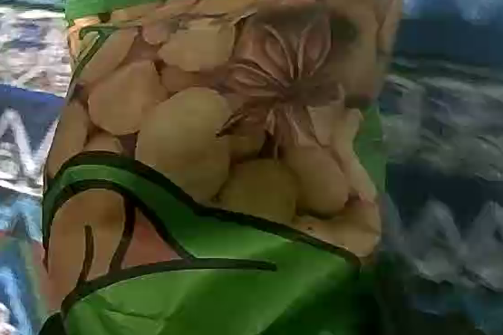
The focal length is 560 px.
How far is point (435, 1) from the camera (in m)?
0.178
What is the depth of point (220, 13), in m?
0.099
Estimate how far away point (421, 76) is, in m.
0.175
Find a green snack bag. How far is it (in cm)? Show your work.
Pixel: (214, 167)
Endpoints: (47, 272), (361, 265)
Apparent size = √((361 - 47)² + (272 - 265)²) = 314 px
True size ≈ 5.0 cm
Depth = focal length × true size / apparent size = 560 × 5.0 / 314 = 8.9 cm
